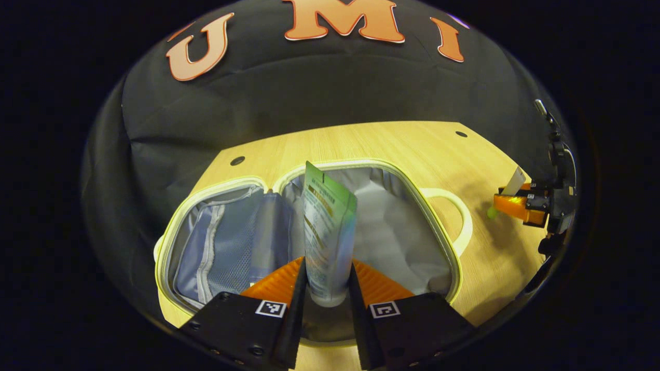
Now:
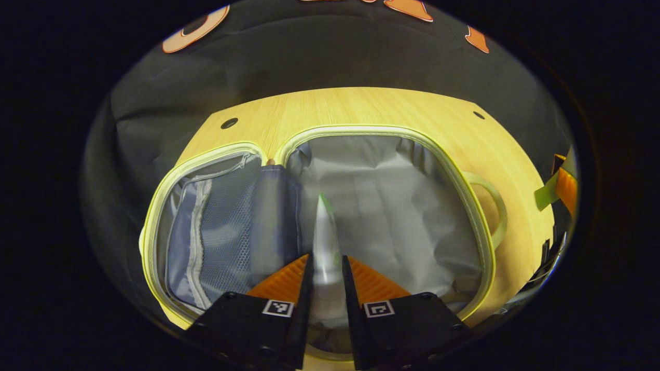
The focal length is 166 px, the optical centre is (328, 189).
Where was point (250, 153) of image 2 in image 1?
[255, 185]
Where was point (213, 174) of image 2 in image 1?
[226, 200]
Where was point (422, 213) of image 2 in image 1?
[393, 227]
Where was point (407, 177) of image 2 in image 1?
[380, 199]
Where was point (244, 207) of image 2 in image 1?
[249, 225]
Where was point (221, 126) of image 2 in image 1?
[231, 163]
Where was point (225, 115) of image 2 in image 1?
[234, 153]
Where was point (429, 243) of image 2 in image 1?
[400, 252]
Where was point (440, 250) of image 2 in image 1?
[410, 257]
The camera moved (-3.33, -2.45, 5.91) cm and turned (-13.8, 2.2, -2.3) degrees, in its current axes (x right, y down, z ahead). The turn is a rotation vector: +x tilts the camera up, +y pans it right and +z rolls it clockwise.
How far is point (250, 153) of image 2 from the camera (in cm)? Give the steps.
Same point in image 1: (255, 185)
Lens distortion: too large to triangulate
Estimated depth: about 22.3 cm
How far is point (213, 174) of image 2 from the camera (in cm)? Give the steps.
Same point in image 1: (226, 200)
Lens distortion: too large to triangulate
Estimated depth: about 23.3 cm
